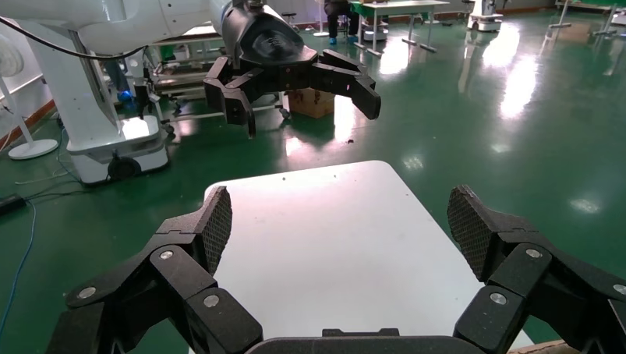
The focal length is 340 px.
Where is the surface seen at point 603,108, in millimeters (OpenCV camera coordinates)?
(2512, -592, 2887)

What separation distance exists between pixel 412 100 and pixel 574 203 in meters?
1.656

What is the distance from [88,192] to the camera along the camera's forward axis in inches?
81.49

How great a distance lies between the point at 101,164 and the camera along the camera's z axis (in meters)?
2.080

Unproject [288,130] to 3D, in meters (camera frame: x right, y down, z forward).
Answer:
(-0.190, -0.368, 2.697)

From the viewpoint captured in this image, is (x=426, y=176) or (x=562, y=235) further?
(x=426, y=176)

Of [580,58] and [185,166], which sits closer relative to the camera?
[185,166]

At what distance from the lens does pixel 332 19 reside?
5415 mm

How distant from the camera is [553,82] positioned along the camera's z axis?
3471 mm

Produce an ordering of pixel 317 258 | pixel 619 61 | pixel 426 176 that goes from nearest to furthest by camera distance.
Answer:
pixel 317 258
pixel 426 176
pixel 619 61

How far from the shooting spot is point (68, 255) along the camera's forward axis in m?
1.636

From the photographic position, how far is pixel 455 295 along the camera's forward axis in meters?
0.643

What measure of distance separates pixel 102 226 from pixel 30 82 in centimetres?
229.6

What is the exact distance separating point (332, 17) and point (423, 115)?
3286mm

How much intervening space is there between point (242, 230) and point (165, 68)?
9.881ft

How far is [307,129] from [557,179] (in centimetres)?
171.9

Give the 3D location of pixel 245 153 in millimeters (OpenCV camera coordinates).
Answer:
(-476, -162, 2400)

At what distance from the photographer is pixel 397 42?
16.859 feet

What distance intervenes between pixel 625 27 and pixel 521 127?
504.5cm

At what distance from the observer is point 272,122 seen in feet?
9.312

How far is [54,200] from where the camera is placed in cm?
201.1

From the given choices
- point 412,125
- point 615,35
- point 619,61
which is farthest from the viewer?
point 615,35
